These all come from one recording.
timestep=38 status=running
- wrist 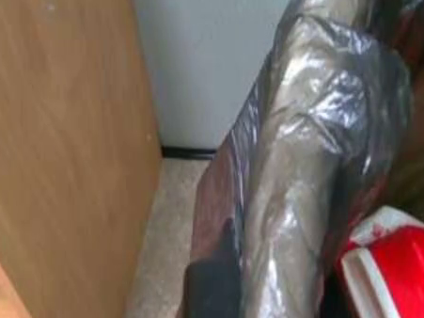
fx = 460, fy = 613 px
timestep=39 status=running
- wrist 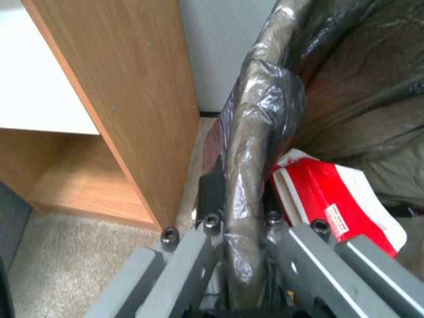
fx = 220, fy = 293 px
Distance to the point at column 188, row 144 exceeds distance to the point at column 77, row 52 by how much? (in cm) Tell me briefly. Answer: Something like 34.0 centimetres.
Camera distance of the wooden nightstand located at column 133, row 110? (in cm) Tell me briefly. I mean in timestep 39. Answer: Depth: 33.3 centimetres.
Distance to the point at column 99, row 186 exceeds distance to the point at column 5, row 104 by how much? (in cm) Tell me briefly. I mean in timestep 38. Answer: My estimate is 14.8 centimetres.
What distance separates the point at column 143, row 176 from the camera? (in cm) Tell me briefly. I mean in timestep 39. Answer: Maybe 35.6 centimetres.
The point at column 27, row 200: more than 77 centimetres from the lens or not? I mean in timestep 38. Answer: No
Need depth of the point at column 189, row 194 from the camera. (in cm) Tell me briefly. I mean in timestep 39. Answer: Roughly 52.8 centimetres from the viewpoint.
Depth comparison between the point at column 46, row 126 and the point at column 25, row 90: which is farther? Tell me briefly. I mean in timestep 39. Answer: The point at column 46, row 126, it's more distant.
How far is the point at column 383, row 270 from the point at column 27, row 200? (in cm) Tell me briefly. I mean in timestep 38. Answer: It comes to 26.0 centimetres.
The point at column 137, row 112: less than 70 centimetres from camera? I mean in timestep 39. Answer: Yes
